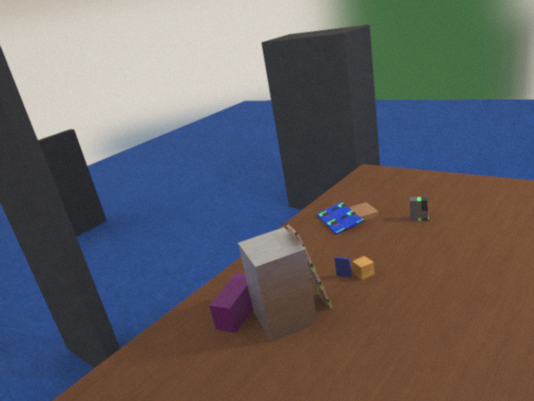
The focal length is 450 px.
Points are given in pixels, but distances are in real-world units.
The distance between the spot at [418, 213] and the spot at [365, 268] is 30 centimetres.
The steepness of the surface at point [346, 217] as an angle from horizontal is 11 degrees.
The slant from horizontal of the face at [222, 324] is 90 degrees.
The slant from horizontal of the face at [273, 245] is 0 degrees.
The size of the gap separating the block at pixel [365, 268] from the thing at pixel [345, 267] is 1 centimetre.
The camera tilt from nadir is 66 degrees.
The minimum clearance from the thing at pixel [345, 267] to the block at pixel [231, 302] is 19 centimetres.
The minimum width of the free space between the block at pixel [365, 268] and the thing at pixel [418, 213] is 25 centimetres.
